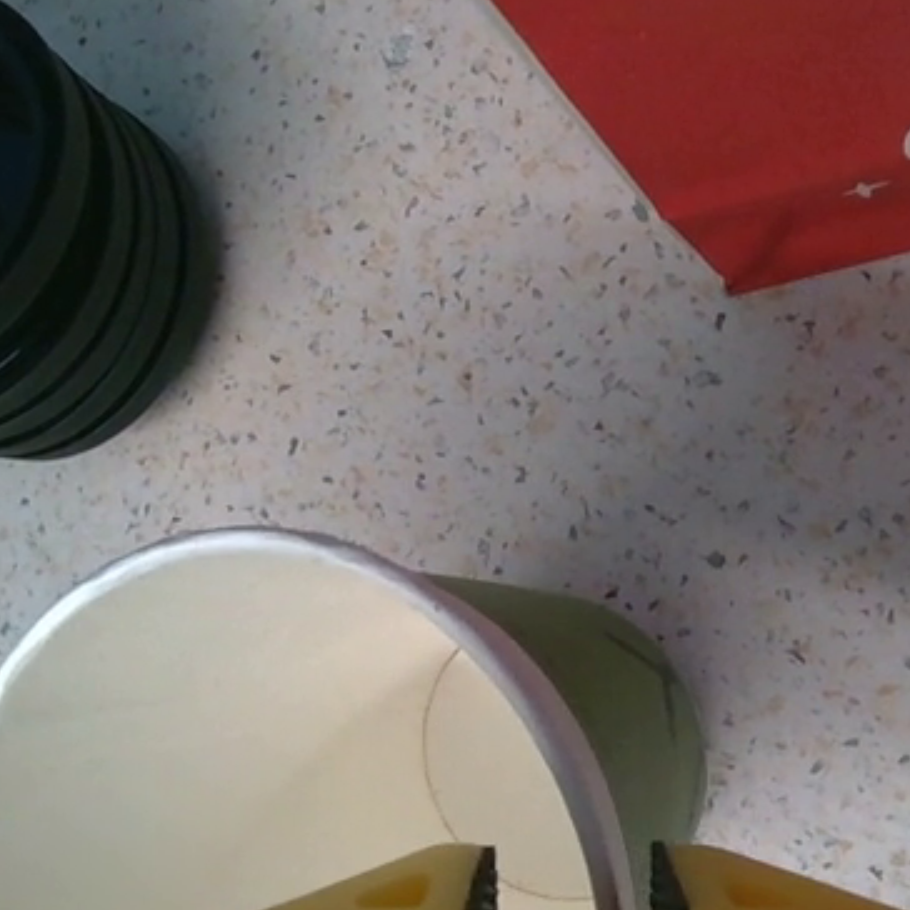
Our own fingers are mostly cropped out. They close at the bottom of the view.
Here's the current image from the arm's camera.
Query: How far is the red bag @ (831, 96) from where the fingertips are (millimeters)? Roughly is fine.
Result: About 97 millimetres from the red bag.
